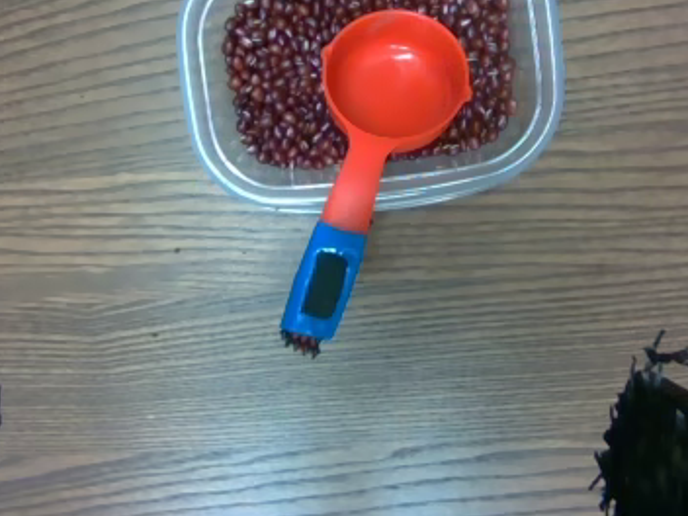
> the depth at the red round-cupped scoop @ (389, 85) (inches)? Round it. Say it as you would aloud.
Eleven inches
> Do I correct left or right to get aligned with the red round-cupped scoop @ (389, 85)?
Right
